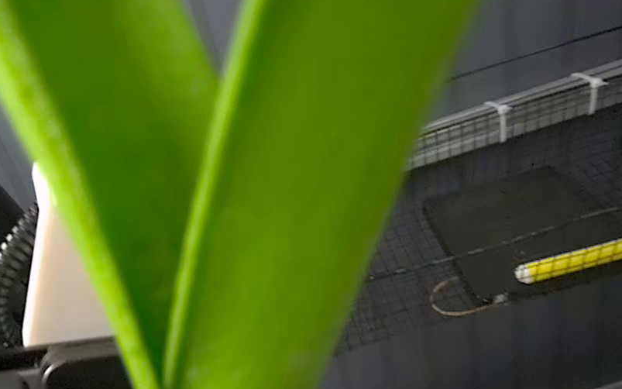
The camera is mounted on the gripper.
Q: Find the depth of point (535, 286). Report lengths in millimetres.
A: Around 484 millimetres.
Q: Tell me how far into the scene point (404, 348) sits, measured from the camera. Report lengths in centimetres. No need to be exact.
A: Around 68 centimetres.
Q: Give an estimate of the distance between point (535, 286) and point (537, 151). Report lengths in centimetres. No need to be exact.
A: Around 16 centimetres.
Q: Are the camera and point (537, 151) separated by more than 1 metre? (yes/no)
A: No.
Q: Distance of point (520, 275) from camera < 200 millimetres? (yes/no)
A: No.
